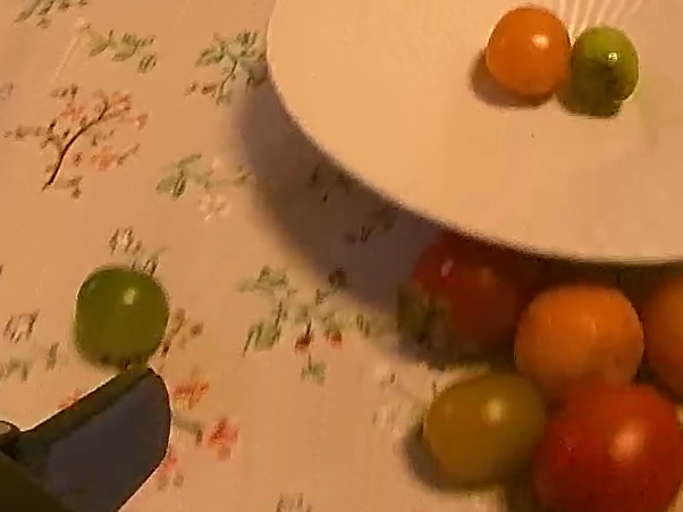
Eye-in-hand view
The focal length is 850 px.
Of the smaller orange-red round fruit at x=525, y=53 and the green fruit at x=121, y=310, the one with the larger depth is the smaller orange-red round fruit.
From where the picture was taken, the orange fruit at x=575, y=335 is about 8 inches away.
